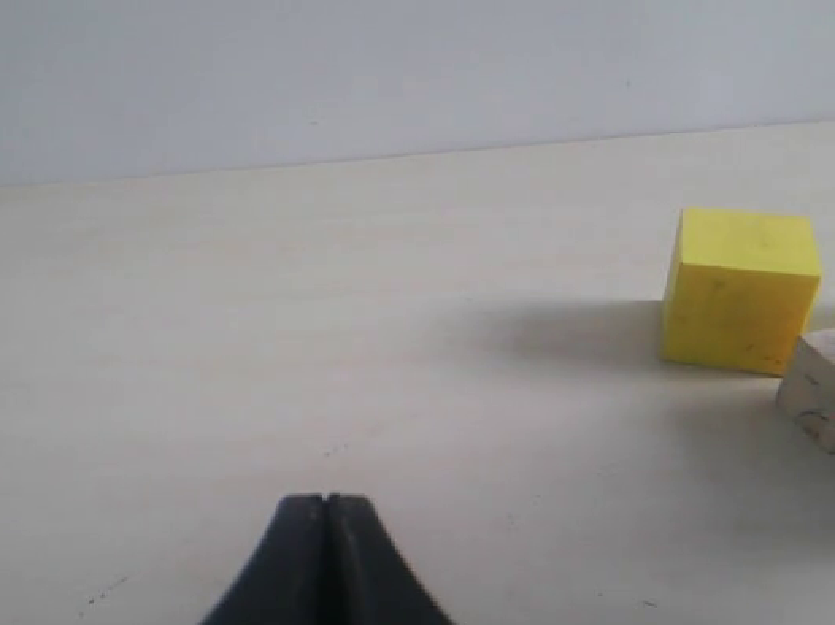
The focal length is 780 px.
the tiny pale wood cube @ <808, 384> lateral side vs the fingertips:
right
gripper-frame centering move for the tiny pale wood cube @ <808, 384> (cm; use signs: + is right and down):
22, 7
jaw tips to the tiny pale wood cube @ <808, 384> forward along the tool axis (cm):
23
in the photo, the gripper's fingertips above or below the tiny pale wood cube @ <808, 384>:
below
